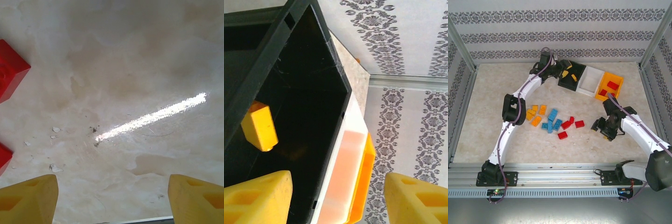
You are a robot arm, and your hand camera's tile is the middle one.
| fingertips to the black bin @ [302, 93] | 13.5 centimetres |
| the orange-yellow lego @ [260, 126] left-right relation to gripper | left |
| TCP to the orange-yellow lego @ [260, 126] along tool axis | 5.7 centimetres |
